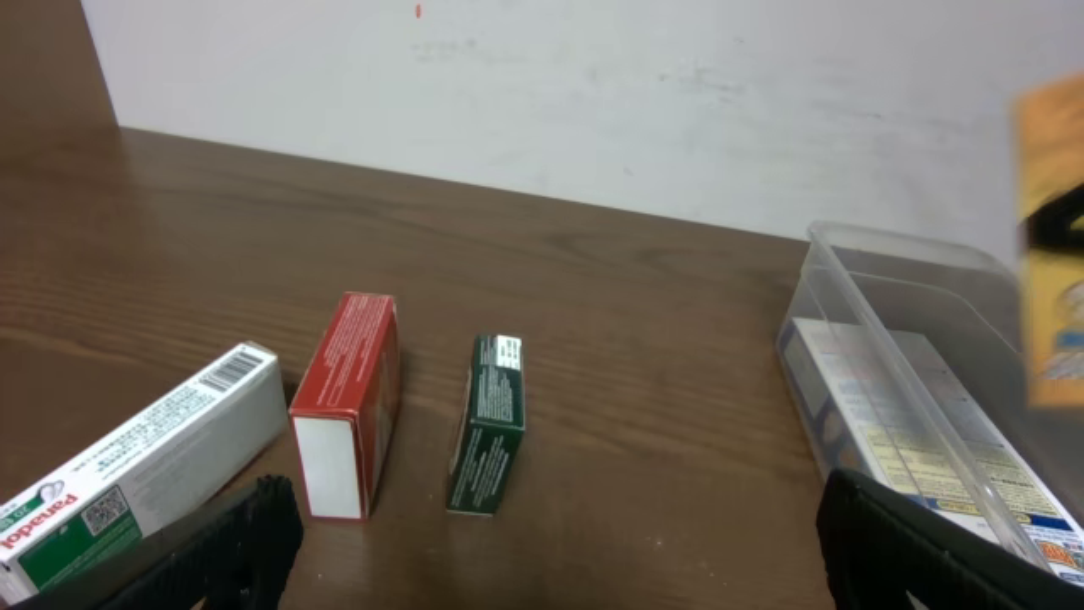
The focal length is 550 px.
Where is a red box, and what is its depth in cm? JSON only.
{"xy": [344, 409], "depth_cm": 22.2}
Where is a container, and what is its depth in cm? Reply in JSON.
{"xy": [912, 312], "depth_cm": 38.8}
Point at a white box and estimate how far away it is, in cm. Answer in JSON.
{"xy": [148, 473], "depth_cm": 21.9}
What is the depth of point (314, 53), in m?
0.55
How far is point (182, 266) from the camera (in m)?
0.41
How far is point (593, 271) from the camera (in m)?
0.49
